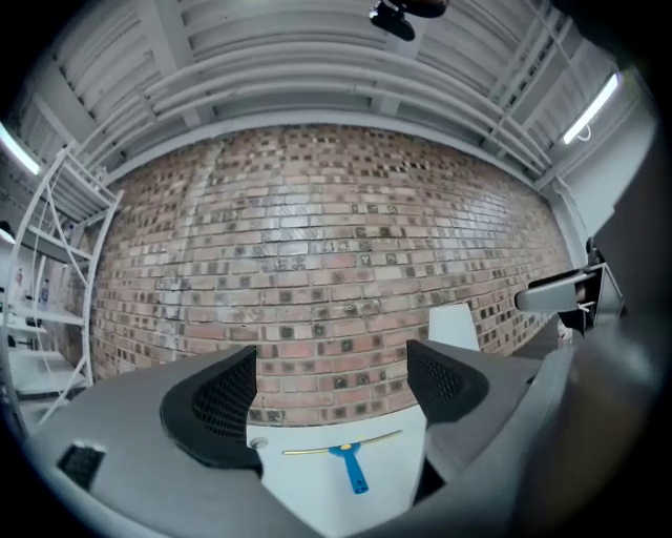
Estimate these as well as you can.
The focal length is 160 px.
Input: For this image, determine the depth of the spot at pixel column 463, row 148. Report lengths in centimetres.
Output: 108.8 cm
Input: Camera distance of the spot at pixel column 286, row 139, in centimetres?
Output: 80.3 cm
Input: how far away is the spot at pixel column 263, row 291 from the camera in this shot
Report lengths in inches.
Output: 21.1 in
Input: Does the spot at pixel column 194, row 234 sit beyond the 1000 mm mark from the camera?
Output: No
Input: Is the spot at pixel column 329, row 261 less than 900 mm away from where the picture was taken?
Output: Yes
